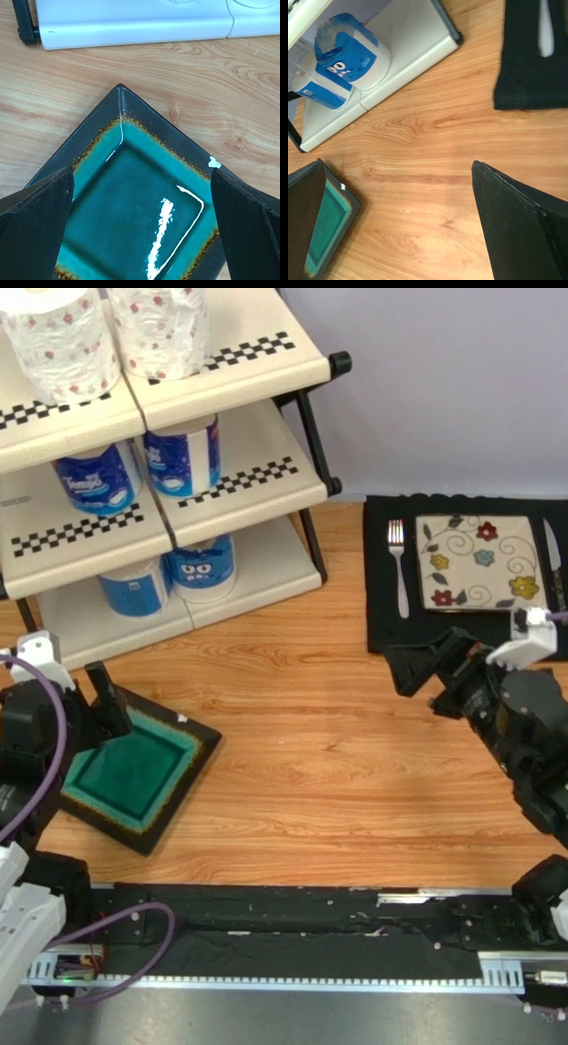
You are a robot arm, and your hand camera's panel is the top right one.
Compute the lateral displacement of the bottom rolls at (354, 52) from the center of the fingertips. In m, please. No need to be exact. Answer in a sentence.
The TCP must translate sideways to align with the bottom rolls at (354, 52), by 0.08 meters to the left.
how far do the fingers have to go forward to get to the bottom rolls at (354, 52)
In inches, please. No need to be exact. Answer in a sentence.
Along where the gripper points, the separation between its tips and the bottom rolls at (354, 52) is 13 inches.
